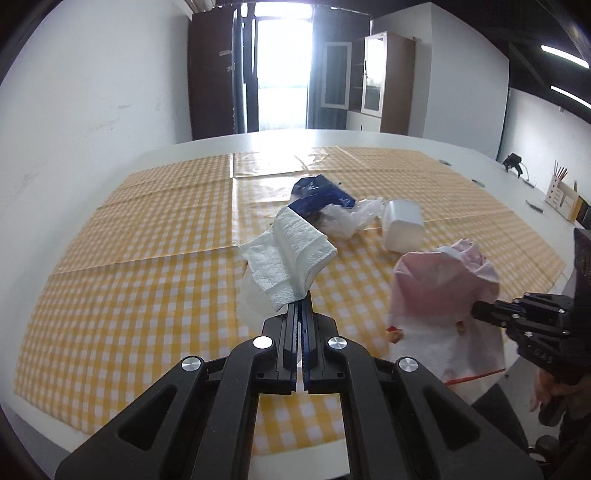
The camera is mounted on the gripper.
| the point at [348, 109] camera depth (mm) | 2770 |
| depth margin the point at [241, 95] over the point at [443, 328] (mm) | 2445 |
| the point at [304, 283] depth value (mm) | 121 |
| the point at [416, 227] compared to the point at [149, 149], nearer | point at [416, 227] |
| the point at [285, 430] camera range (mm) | 141 |
